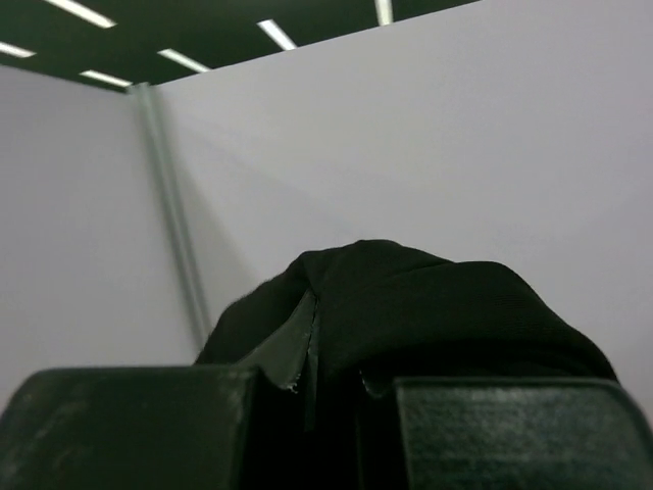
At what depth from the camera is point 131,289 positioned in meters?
0.570

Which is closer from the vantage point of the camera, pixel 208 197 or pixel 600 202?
pixel 600 202

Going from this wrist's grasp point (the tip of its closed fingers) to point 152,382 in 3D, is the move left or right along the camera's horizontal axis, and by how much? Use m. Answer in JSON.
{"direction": "left", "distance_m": 0.016}

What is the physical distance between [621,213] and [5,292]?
0.755m

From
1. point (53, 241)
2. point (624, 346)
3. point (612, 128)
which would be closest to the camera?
point (53, 241)

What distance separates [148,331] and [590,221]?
0.658 metres

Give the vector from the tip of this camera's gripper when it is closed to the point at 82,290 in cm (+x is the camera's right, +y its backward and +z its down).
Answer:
(-31.1, -34.0, 3.6)

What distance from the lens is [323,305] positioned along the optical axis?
0.115 meters

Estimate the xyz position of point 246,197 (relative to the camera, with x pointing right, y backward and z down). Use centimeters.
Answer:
(-14.0, -65.6, -7.9)

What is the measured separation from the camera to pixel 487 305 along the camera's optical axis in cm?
8.9

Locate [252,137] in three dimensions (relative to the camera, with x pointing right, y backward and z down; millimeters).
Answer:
(-126, -631, -172)

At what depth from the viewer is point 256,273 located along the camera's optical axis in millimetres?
678

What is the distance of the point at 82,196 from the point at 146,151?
16.4 cm

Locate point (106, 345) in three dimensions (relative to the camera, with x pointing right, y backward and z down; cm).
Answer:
(-29.3, -51.4, 13.0)

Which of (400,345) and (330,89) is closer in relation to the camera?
(400,345)

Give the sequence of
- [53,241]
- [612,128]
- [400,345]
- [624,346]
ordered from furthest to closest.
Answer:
[624,346] → [612,128] → [53,241] → [400,345]

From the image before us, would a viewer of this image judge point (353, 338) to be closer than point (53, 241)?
Yes

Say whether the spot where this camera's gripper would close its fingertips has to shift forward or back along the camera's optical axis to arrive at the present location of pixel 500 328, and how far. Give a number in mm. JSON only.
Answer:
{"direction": "back", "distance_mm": 67}

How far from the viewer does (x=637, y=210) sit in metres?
0.542

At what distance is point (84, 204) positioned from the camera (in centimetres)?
51.0

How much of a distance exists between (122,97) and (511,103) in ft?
1.879

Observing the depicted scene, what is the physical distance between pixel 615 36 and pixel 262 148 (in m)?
0.503

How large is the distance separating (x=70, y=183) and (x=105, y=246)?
92 mm

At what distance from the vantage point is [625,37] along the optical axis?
503 millimetres

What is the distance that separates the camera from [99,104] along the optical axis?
557 mm

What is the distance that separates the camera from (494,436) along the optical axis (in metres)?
0.030

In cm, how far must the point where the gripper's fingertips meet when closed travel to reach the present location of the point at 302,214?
49.9
